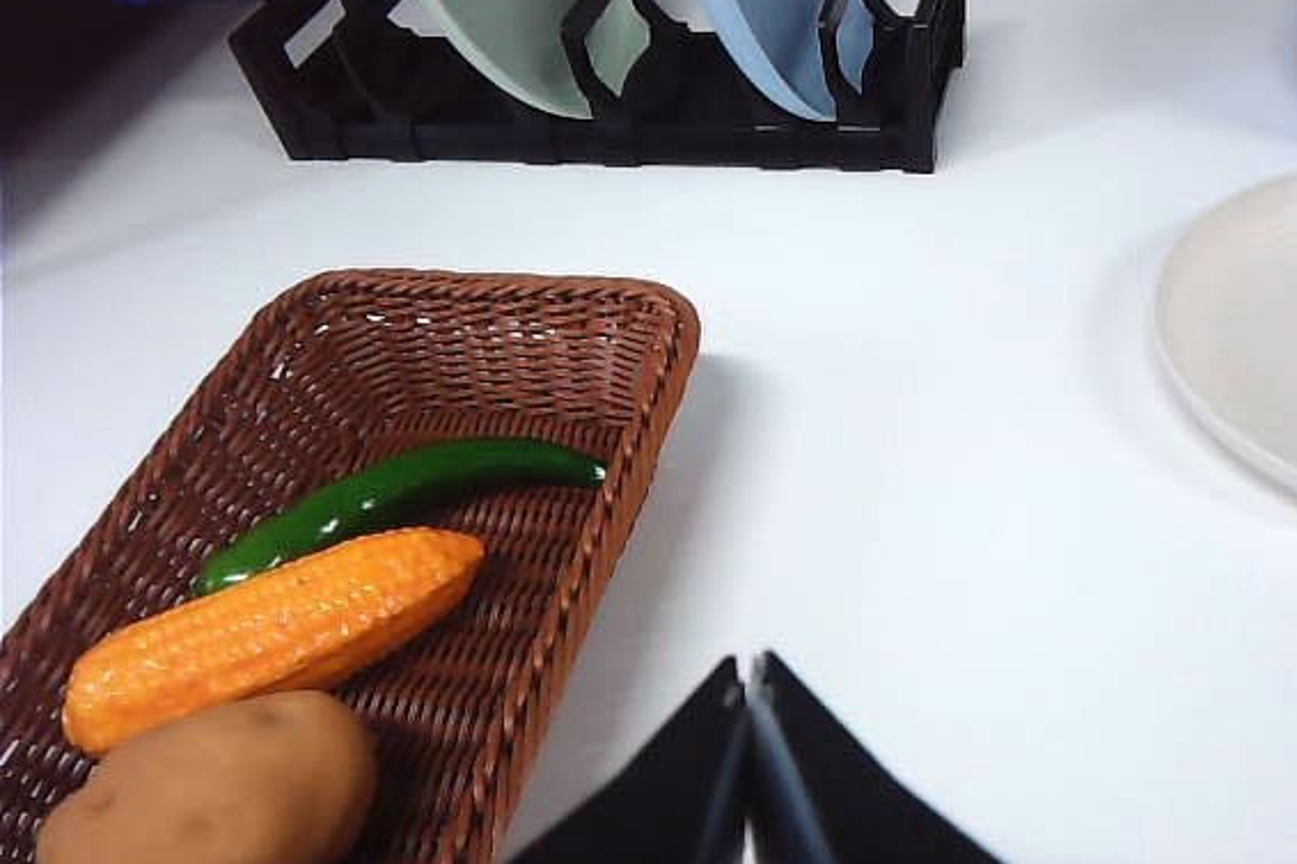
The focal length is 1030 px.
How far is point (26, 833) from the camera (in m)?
0.329
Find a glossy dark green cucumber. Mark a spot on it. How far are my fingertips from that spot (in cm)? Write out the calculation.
Where the fingertips would meet: pixel (750, 682), depth ≈ 13.4 cm
Glossy dark green cucumber: pixel (392, 503), depth ≈ 39.2 cm
Ahead = object depth - fingertip depth = 39.2 - 13.4 = 25.8 cm
Right of the fingertips ≈ -13.6 cm
Down from the fingertips ≈ -1.8 cm
Straight-line distance = sqrt(ahead^2 + right^2 + down^2) = sqrt(25.8^2 + (-13.6)^2 + (-1.8)^2) = 29.2 cm
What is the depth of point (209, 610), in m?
0.340
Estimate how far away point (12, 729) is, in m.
0.330
